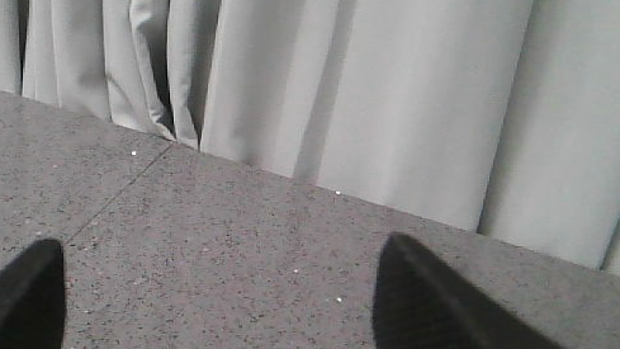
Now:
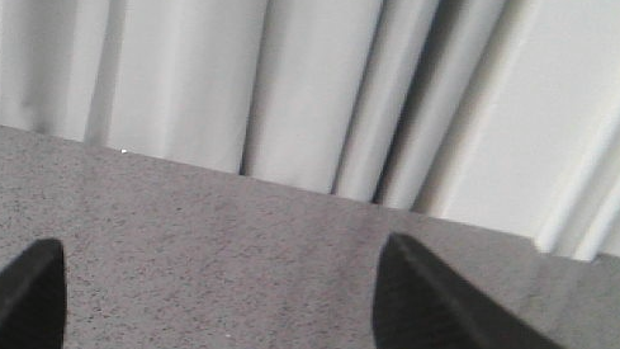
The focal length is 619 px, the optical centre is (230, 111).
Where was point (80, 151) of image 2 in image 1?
[291, 188]
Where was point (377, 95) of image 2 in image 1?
out of view
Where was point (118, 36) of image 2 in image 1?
[340, 63]
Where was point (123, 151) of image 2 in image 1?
[338, 193]
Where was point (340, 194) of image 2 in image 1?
[613, 272]
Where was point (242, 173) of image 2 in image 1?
[480, 232]
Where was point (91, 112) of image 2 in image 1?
[303, 146]
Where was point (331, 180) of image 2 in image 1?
[602, 253]
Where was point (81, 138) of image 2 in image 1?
[291, 175]
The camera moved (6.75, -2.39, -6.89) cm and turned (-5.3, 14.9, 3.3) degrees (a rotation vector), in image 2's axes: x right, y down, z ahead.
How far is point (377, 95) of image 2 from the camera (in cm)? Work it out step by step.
Match in image 1: out of view, so can't triangulate
Estimated depth ≈ 66.7 cm
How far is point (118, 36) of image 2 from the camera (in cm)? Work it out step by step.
Match in image 1: (340, 63)
Lens distortion: small
Without the rotation = (340, 63) rotated by (5.3, -14.9, -3.3) degrees = (173, 4)
Parallax in x = 173 − 118 = 55 px
Pixels from centre = 173 − 230 = -57 px
Depth = (focal length × move right − pixels from centre × move ahead) ÷ parallax = (619 × 6.75 − (-57) × (-6.89)) ÷ 55 = (4178.25 − 392.73) ÷ 55 = 3785.52 ÷ 55 = 68.8 cm
